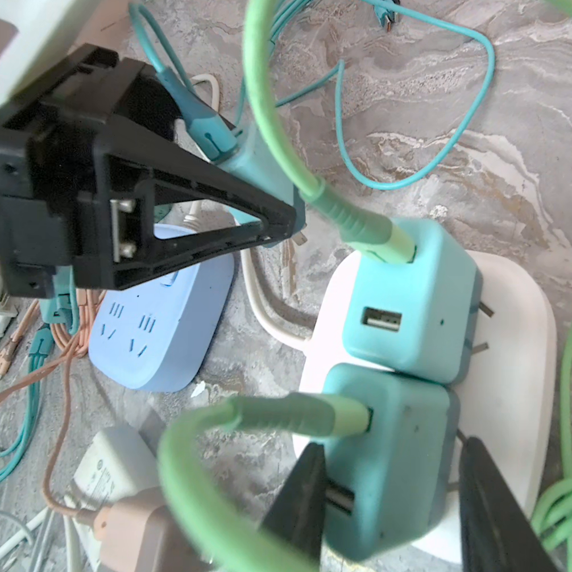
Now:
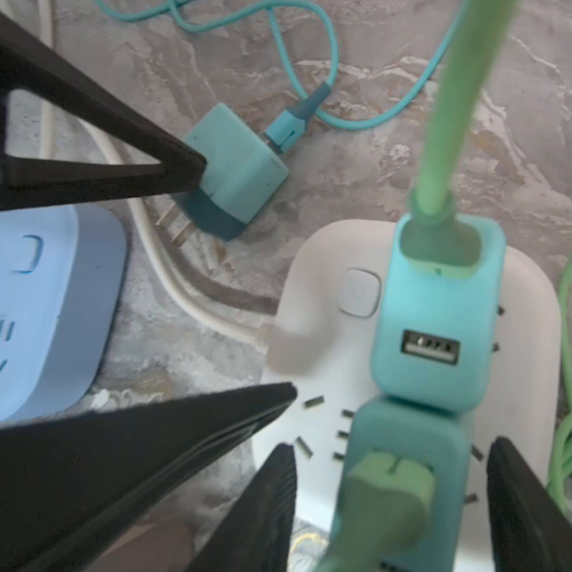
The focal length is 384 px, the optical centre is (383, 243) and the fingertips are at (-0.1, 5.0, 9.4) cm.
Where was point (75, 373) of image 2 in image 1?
[186, 364]
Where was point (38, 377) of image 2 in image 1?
[161, 361]
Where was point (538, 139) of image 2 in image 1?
[567, 205]
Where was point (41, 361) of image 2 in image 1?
[165, 350]
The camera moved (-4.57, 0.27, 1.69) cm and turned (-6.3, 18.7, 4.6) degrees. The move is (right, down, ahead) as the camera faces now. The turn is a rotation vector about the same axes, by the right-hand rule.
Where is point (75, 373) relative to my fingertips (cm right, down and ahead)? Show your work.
In image 1: (186, 364)
Lens distortion: small
Corrected for the turn = (186, 364) rotated by (6.3, -18.7, -4.6) degrees = (12, 368)
Parallax in x = 12 - 75 = -63 px
Pixels from centre = 12 - 383 = -371 px
Depth = (focal length · move right - pixels from centre · move ahead) / parallax = (384 · (-4.57) - (-371) · 1.69) / (-63) = (-1754.88 - (-626.99)) / (-63) = -1127.89 / (-63) = 17.9 cm
Right of the camera ≈ -14.4 cm
Down from the camera ≈ 5.7 cm
From the fingertips = (right, down, depth) - fingertips = (-14.4, 5.7, 17.9) - (-0.1, 5.0, 9.4) = (-14.3, 0.7, 8.5) cm
Between the fingers? no
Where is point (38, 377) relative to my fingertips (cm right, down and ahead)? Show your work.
In image 1: (161, 361)
Lens distortion: small
Corrected for the turn = (161, 361) rotated by (6.3, -18.7, -4.6) degrees = (-28, 371)
Parallax in x = -28 - 38 = -66 px
Pixels from centre = -28 - 383 = -411 px
Depth = (focal length · move right - pixels from centre · move ahead) / parallax = (384 · (-4.57) - (-411) · 1.69) / (-66) = (-1754.88 - (-694.59)) / (-66) = -1060.29 / (-66) = 16.1 cm
Right of the camera ≈ -14.5 cm
Down from the camera ≈ 5.3 cm
From the fingertips = (right, down, depth) - fingertips = (-14.5, 5.3, 16.1) - (-0.1, 5.0, 9.4) = (-14.4, 0.3, 6.7) cm
Between the fingers? no
